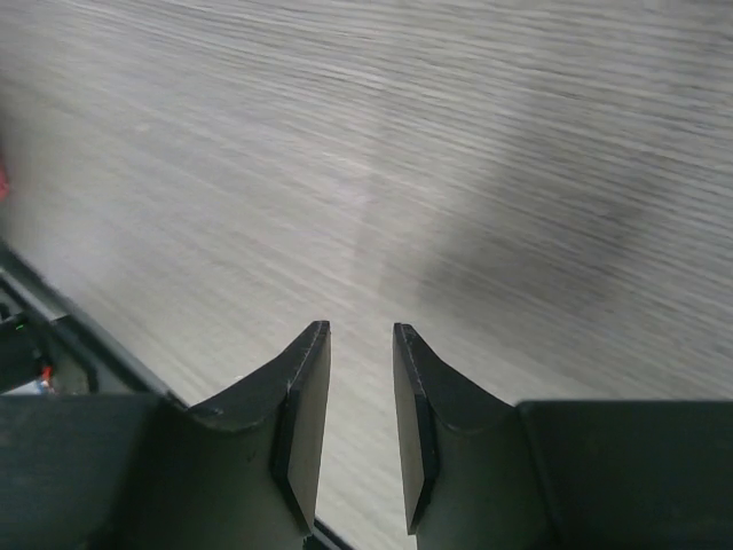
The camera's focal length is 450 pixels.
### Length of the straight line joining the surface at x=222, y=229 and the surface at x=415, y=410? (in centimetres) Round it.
17

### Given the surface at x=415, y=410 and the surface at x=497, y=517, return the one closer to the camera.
surface at x=497, y=517

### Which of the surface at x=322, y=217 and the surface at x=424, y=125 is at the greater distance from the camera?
surface at x=322, y=217

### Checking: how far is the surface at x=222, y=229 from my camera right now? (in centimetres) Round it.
22

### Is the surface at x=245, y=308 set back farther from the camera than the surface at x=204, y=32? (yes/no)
yes

